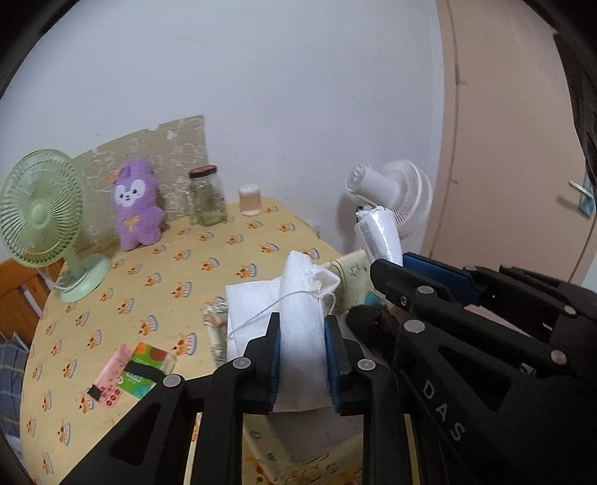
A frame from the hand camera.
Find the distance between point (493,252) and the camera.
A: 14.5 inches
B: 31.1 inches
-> B
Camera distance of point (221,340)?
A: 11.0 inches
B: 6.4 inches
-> B
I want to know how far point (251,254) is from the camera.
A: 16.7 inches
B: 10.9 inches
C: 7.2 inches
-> A
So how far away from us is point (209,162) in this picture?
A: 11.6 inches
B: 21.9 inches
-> B
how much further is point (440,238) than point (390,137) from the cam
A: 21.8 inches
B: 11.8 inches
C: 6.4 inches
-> B
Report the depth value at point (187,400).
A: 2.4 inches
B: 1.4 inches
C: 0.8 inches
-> A
